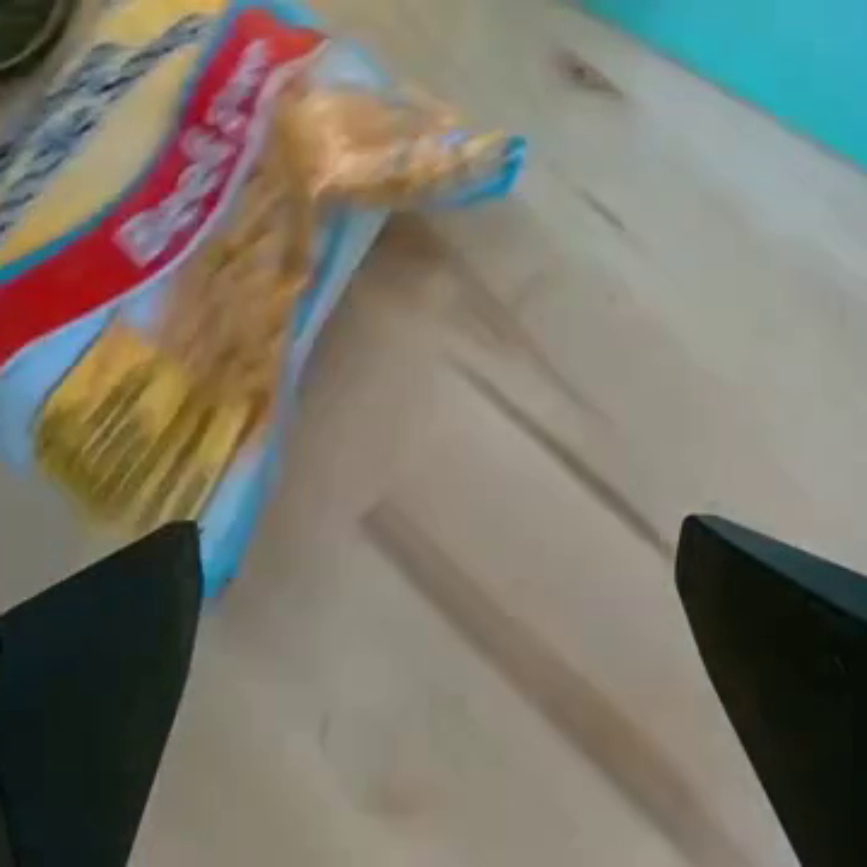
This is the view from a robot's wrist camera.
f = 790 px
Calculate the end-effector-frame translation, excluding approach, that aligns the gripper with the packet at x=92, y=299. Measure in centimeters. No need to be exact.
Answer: 6 left / 3 up
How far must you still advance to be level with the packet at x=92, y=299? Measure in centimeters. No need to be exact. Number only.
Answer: 5
